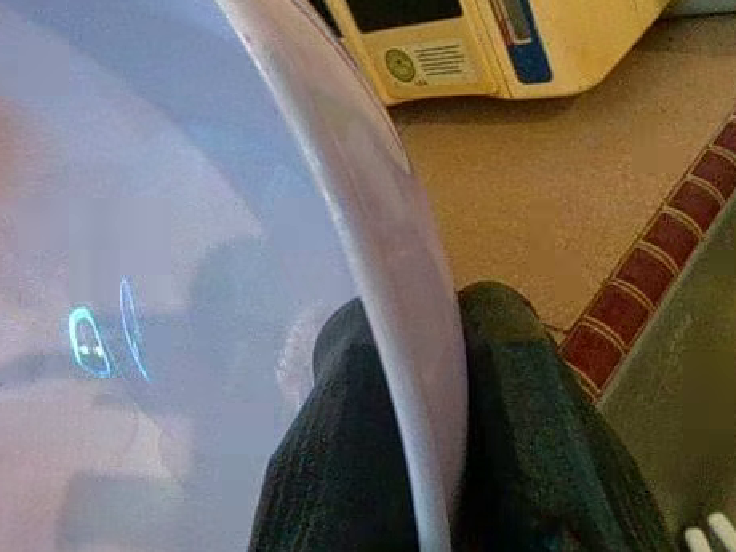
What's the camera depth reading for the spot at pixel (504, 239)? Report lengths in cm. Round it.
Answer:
26
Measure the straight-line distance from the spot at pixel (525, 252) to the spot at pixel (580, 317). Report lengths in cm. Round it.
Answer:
4
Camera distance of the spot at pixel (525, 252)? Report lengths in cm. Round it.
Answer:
25
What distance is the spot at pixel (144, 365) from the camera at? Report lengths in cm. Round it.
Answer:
13
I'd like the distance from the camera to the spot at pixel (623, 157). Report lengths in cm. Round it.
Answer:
27
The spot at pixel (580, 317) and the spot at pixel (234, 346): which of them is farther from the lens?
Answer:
spot at pixel (580, 317)
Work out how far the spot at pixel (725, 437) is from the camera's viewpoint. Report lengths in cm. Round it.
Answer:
26
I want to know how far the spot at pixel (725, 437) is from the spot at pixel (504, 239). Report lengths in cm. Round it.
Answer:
12
